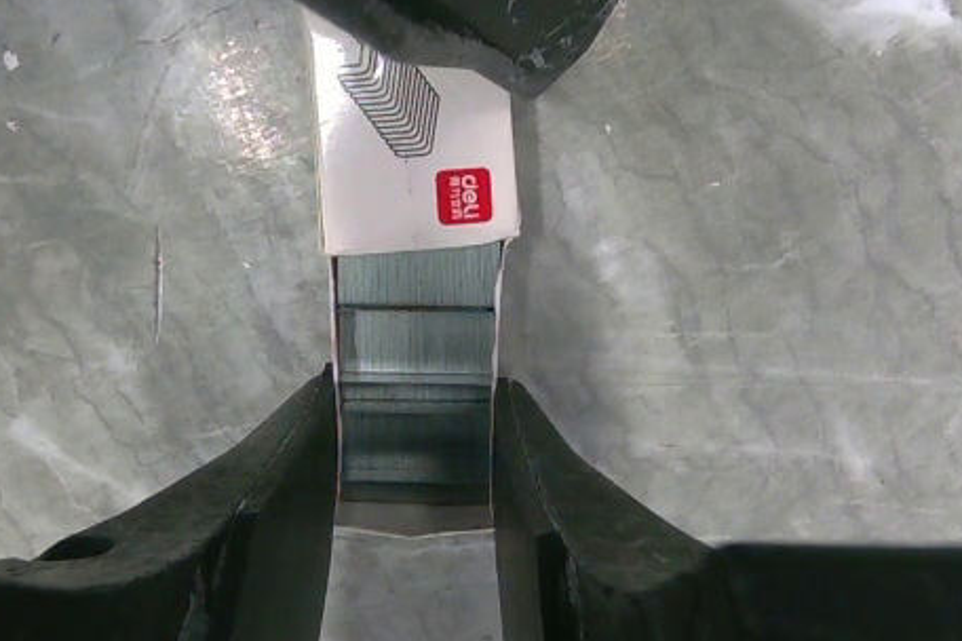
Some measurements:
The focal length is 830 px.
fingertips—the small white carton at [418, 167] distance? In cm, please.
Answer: 4.4 cm
